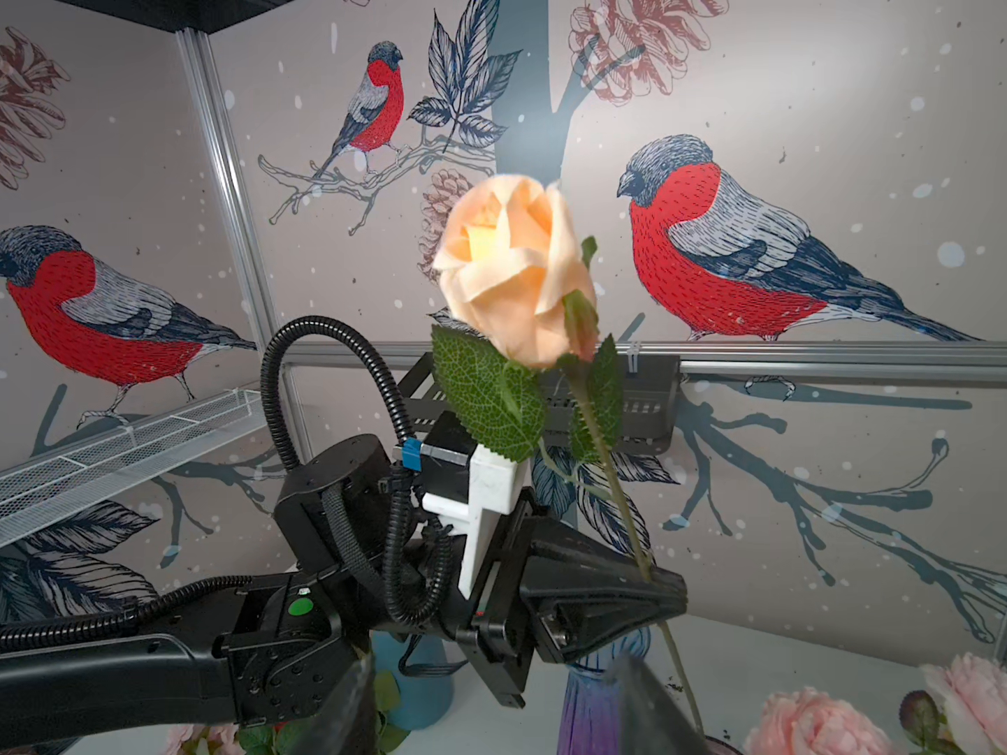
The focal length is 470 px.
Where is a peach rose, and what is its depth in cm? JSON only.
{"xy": [507, 263], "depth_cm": 13.2}
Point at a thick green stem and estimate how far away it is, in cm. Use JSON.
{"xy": [577, 385], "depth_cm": 16.2}
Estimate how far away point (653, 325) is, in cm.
67.5
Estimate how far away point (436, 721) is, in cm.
64.3
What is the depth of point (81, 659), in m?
0.261
